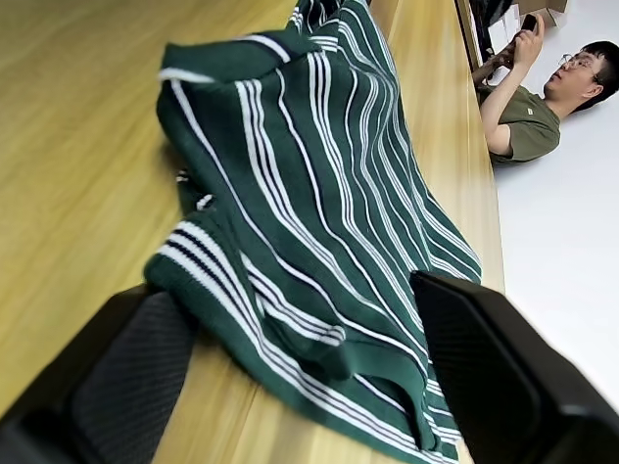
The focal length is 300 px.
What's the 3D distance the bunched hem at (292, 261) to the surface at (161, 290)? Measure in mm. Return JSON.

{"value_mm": 56}

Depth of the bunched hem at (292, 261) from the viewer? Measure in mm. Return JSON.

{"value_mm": 121}

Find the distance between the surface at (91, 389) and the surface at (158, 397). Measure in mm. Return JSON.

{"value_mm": 22}

